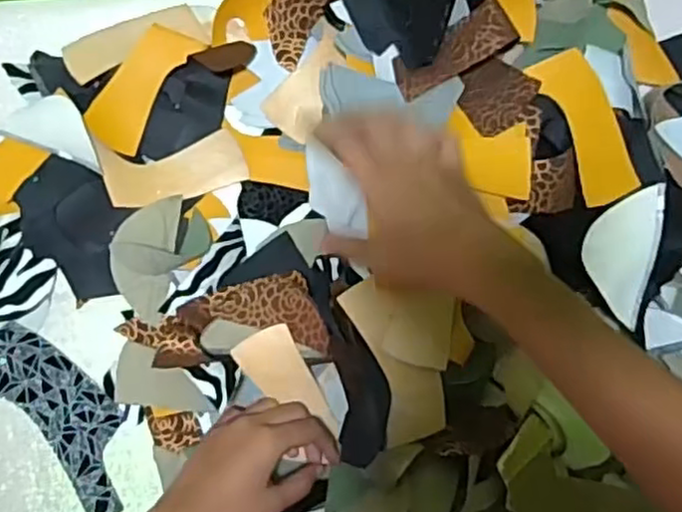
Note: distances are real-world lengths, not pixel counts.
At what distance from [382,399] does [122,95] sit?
33.6cm

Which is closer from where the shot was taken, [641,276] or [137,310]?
[641,276]

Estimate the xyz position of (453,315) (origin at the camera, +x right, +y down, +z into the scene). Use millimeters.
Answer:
(80, 42, 508)

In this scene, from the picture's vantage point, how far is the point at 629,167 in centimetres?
56.1

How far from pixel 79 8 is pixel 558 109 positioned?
1.386ft

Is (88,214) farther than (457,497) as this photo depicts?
Yes

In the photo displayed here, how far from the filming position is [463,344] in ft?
1.68

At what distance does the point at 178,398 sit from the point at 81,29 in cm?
34.2

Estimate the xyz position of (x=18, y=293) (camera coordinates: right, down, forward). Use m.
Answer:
(-0.276, 0.032, 0.573)

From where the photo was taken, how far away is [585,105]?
53.5 centimetres

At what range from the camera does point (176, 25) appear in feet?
2.01

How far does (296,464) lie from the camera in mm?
544

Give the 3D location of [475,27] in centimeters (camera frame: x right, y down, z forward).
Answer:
(9.9, -17.0, 52.1)

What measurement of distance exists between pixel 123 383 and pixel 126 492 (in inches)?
3.56

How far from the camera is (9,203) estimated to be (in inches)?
22.45

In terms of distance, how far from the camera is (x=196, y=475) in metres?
0.46

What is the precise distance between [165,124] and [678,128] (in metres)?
0.43

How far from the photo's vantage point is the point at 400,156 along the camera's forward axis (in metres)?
0.44

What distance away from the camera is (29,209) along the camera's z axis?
56.1cm

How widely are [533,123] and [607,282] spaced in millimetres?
130
